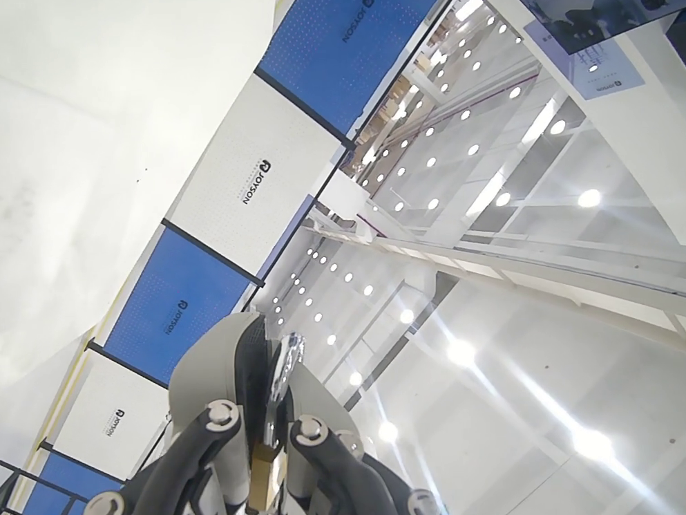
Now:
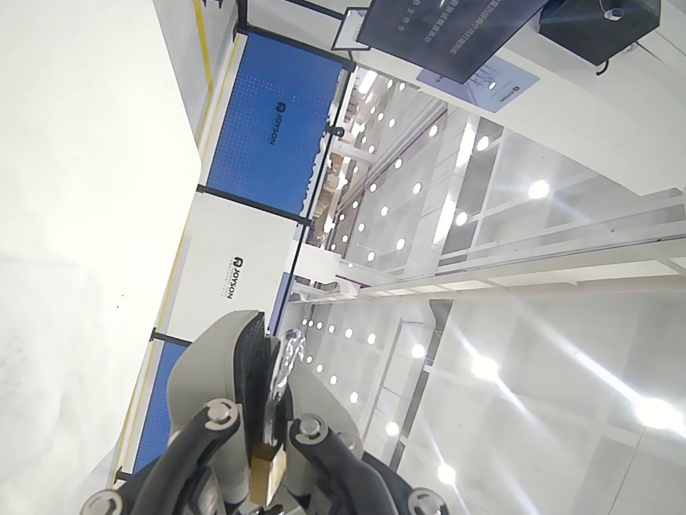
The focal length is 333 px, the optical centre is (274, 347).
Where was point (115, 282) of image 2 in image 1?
[143, 152]
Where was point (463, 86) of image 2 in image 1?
[569, 57]
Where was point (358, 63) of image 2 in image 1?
out of view
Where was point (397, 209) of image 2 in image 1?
[444, 165]
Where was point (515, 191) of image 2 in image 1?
[567, 190]
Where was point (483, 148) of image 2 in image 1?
[556, 133]
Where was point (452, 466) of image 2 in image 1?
[395, 426]
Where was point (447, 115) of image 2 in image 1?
[535, 80]
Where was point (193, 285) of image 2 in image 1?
[211, 175]
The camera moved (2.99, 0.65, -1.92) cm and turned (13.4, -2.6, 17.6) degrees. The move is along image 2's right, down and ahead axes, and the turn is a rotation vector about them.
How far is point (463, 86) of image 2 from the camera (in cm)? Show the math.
Match in image 1: (569, 57)
Lens distortion: too large to triangulate
Depth by eye ≈ 271.4 cm
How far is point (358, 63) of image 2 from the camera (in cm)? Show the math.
Match in image 1: out of view, so can't triangulate
Depth by eye ≈ 294.5 cm
